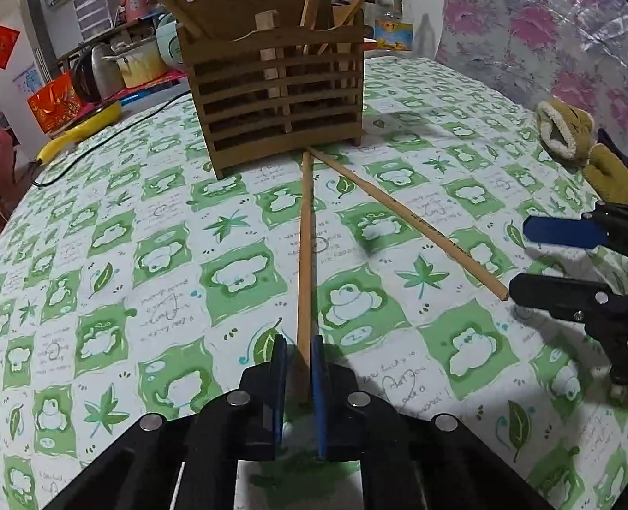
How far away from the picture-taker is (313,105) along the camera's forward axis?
219mm

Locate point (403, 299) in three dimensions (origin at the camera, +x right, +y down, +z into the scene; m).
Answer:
(0.047, 0.023, 0.142)

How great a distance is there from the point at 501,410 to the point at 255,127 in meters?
0.25

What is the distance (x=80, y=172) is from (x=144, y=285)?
0.29m

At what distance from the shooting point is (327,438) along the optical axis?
6.1 centimetres

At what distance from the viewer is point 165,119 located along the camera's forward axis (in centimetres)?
35.9

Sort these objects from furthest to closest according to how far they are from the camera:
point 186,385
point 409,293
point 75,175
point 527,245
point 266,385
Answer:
1. point 75,175
2. point 527,245
3. point 409,293
4. point 186,385
5. point 266,385

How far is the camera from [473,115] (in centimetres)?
32.8

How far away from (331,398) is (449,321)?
0.09m

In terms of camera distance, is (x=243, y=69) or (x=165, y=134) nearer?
(x=243, y=69)

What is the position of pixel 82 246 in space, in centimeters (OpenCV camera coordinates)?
(-19.3, -1.1, 18.0)

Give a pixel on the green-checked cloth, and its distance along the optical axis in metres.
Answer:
[169, 254], 0.168 metres

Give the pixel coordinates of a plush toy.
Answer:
[575, 144]

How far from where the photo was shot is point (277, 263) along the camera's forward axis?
16.1 centimetres

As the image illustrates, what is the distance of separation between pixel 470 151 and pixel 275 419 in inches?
11.66

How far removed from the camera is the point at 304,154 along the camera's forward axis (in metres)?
0.24

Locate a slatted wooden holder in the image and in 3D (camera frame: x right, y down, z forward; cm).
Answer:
[279,97], at (-2.5, -12.5, 20.0)

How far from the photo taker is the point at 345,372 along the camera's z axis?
90mm

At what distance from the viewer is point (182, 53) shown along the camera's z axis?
145 millimetres

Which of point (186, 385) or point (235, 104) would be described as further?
point (235, 104)

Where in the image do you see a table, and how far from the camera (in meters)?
(122, 217), 0.199 meters
